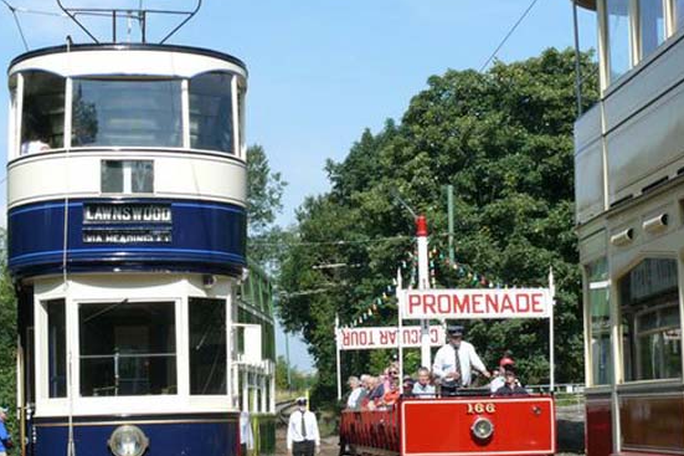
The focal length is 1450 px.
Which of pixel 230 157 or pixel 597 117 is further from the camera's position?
pixel 230 157

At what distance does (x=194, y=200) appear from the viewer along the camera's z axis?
12.6 meters

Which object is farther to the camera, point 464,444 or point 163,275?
point 464,444

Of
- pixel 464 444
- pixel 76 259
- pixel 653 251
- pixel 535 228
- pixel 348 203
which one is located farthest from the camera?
pixel 348 203

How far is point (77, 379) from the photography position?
12252mm

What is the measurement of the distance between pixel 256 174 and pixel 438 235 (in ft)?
130

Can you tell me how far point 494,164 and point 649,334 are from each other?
106ft

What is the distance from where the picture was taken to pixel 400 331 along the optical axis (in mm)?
22916

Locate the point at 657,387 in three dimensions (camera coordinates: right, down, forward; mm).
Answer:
(2073, 1044, 9473)

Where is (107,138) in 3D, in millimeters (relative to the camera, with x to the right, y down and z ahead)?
(-2029, -772, 12661)

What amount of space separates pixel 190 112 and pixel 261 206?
6706 centimetres

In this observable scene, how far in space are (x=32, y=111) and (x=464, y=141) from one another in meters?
31.8

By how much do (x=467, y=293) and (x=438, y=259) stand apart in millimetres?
17137

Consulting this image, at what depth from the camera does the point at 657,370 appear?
9615 millimetres

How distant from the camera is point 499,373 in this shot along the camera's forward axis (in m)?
20.0

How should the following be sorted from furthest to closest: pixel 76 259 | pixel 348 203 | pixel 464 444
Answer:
pixel 348 203 → pixel 464 444 → pixel 76 259

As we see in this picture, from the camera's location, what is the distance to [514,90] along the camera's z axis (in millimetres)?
43400

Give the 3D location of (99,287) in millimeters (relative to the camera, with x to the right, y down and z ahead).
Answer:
(-2051, 506, 12369)

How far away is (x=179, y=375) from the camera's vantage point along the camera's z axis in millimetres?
12337

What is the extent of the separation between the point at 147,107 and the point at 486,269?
27.6 meters

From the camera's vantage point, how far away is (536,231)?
130ft

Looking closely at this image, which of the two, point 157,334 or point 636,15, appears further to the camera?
point 157,334

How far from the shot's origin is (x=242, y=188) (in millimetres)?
13187
